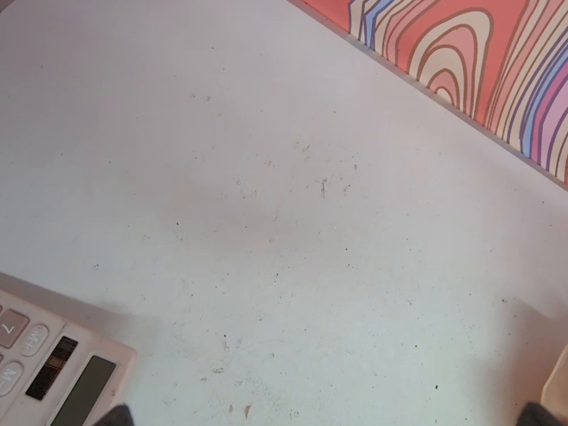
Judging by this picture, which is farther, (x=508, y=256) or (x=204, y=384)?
(x=508, y=256)

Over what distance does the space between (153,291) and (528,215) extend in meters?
0.48

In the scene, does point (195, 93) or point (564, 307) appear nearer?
point (195, 93)

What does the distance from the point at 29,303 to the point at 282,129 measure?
254mm

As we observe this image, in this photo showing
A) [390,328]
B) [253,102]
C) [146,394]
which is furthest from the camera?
[253,102]

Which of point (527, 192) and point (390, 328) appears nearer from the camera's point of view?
point (390, 328)

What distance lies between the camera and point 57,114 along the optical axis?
32.9 centimetres

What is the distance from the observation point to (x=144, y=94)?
363 mm

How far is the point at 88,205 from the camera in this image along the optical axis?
31.1cm

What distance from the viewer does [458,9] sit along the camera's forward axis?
45.6 centimetres

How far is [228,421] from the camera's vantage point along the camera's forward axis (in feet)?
0.94

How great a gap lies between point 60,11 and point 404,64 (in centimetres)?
41.1

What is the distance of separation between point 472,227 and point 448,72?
213 millimetres

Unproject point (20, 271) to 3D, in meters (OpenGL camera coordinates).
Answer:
(-0.176, -0.037, -0.279)

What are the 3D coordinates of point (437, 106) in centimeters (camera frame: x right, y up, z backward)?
(21.2, 13.7, -50.5)

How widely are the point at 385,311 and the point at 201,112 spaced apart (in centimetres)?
25.3

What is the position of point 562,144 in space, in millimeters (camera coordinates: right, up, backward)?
(423, 97, -539)

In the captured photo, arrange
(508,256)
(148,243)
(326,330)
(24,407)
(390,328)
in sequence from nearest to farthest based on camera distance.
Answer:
(24,407)
(148,243)
(326,330)
(390,328)
(508,256)

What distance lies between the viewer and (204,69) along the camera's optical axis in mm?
397

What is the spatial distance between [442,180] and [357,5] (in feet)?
0.79

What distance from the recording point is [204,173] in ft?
1.16

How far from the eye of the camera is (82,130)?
332 millimetres

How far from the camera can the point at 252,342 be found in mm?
314
